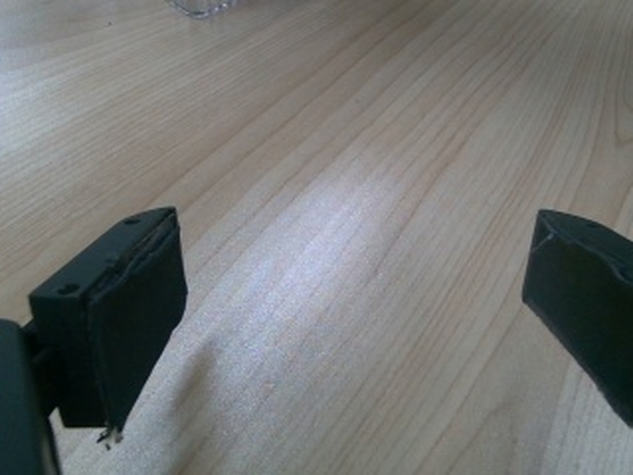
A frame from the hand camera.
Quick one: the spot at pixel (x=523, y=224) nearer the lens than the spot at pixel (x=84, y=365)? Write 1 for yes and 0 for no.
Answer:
0
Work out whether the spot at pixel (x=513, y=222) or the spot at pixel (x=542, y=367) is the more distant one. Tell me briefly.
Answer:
The spot at pixel (x=513, y=222) is further.
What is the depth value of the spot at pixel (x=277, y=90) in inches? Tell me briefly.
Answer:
Around 7.4 inches.
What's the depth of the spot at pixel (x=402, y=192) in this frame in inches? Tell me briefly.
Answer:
The spot at pixel (x=402, y=192) sits about 6.4 inches away.
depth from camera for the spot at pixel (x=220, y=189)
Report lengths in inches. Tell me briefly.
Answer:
About 6.1 inches.
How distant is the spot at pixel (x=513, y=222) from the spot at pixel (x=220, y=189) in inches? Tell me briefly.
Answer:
It comes to 4.3 inches.
